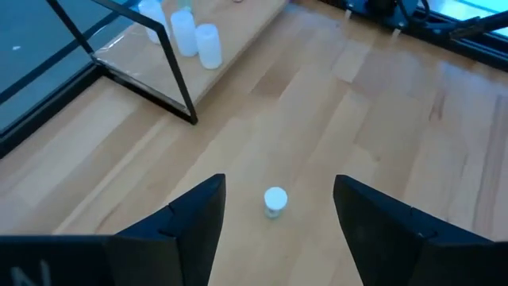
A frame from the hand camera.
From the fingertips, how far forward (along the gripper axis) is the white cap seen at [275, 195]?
0.163 meters

